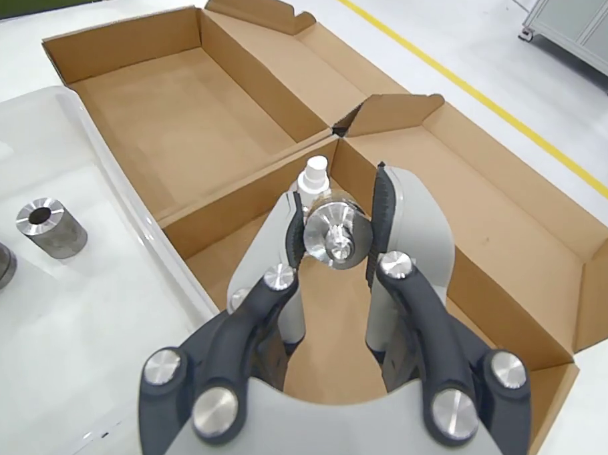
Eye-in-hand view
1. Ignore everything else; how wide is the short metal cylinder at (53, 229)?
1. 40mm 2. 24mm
1
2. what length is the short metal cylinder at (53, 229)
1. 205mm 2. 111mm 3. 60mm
3
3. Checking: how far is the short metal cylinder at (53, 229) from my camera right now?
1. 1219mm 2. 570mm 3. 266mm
3
